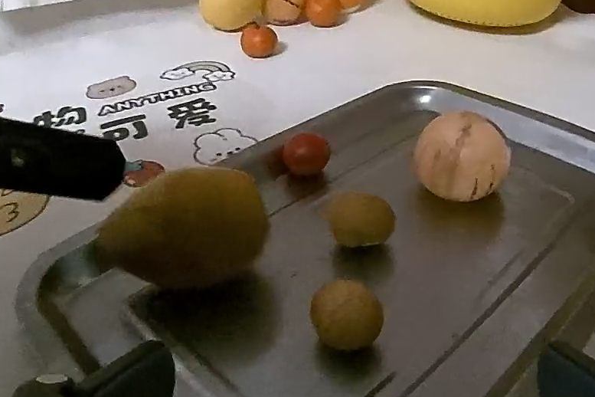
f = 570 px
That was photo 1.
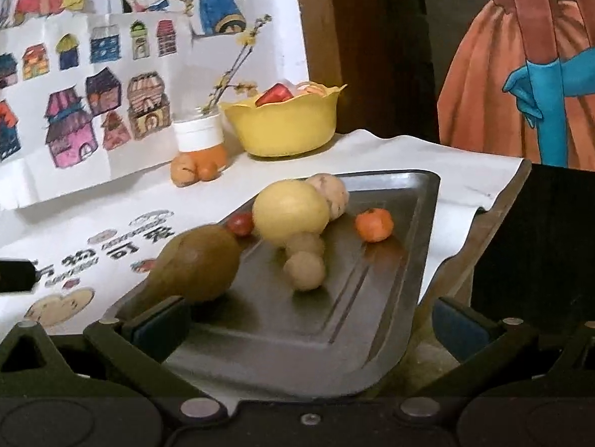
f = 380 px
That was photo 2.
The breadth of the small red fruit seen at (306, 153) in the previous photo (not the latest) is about 2.8cm.
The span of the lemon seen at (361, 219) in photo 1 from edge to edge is 3.0cm.
